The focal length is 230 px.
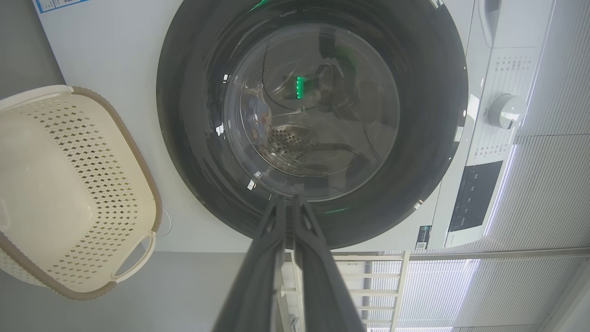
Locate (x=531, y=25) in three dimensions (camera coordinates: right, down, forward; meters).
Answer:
(0.377, -0.246, 0.333)

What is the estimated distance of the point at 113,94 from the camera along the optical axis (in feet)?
1.28

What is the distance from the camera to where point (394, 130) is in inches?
15.11

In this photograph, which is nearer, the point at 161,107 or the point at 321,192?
the point at 161,107

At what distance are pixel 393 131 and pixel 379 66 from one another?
0.360ft

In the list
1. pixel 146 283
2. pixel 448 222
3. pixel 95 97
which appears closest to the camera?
pixel 95 97

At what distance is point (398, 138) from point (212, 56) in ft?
1.08

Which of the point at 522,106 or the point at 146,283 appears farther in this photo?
the point at 146,283

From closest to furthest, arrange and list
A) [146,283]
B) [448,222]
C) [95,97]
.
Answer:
[95,97] → [448,222] → [146,283]

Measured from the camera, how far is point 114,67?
1.223ft

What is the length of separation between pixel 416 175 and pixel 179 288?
31.26 inches

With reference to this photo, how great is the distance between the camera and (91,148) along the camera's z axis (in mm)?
396

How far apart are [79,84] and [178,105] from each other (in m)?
0.22

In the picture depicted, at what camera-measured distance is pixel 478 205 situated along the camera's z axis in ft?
1.51

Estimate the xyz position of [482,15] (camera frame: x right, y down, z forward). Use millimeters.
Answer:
(286, -250, 327)

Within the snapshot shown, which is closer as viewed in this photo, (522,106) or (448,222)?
(522,106)

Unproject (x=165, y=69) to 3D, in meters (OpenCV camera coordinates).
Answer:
(-0.205, -0.167, 0.339)

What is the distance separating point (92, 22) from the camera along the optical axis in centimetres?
34.6

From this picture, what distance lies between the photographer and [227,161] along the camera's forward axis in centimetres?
41.0

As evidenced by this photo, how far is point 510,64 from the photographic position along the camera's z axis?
353 millimetres

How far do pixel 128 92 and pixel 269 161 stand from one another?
28.2 centimetres

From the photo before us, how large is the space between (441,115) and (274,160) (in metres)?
0.29

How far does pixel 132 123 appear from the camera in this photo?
1.346 ft
